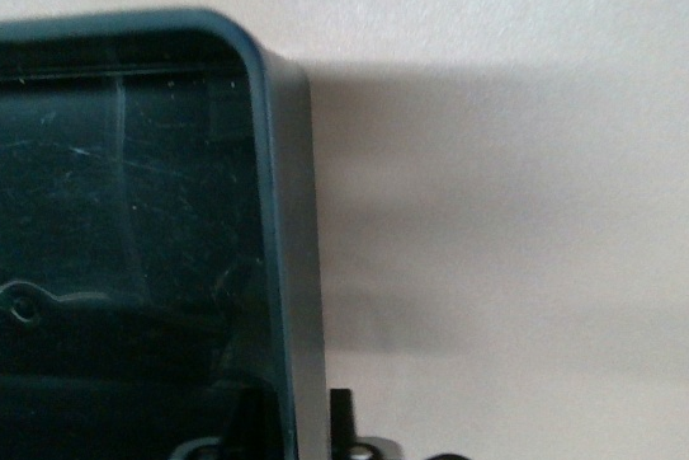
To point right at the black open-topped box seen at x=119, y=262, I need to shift 0.08 m left and 0.04 m up.
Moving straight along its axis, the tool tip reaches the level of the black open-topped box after 0.05 m.
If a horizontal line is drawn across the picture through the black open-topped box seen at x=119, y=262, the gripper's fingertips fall below it.
